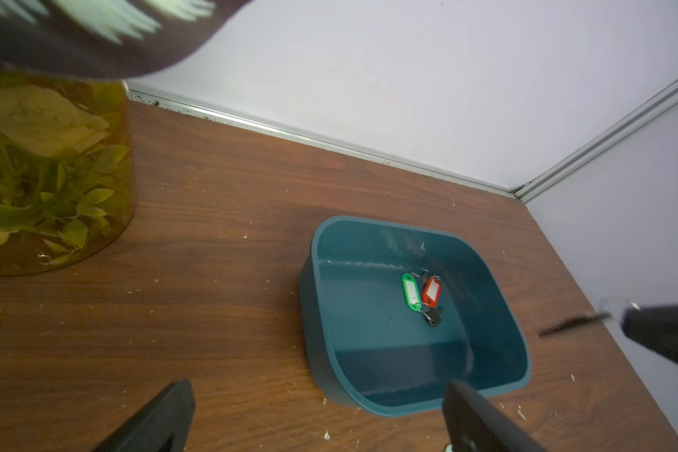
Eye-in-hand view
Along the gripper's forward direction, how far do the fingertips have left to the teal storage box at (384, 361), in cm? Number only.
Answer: 12.9
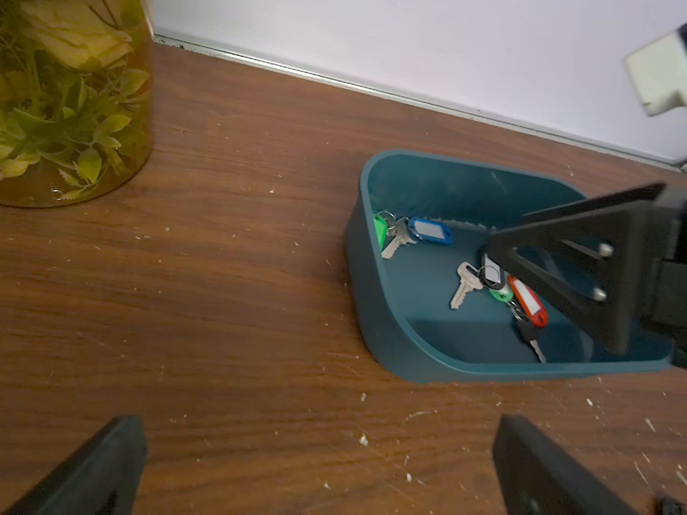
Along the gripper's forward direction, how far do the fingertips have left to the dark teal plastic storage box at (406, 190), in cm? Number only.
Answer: 24.4
